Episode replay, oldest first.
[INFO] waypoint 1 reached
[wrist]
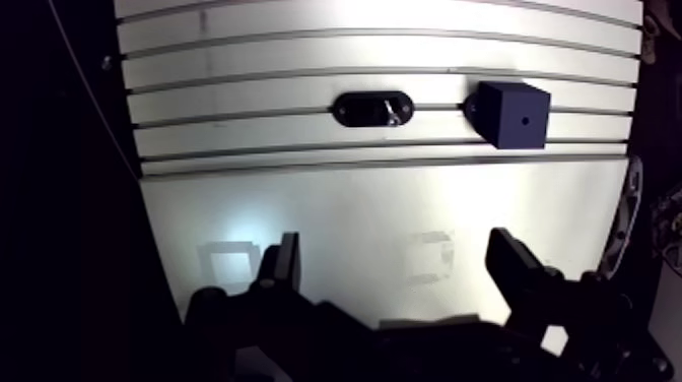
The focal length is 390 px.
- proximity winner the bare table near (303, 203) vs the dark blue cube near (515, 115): the dark blue cube
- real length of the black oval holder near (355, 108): 110 millimetres
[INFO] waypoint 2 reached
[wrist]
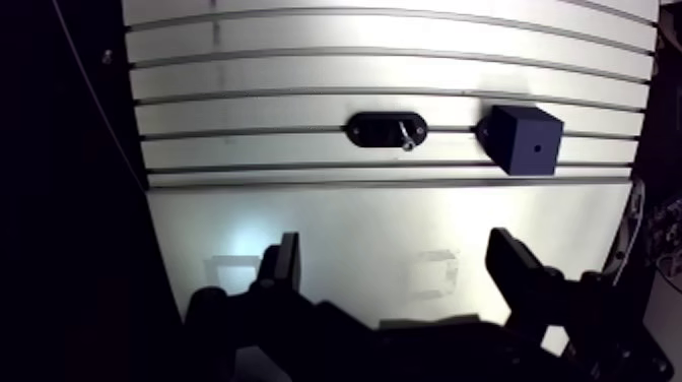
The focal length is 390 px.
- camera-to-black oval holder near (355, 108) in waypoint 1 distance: 480 millimetres
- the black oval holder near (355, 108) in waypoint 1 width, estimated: 46 millimetres
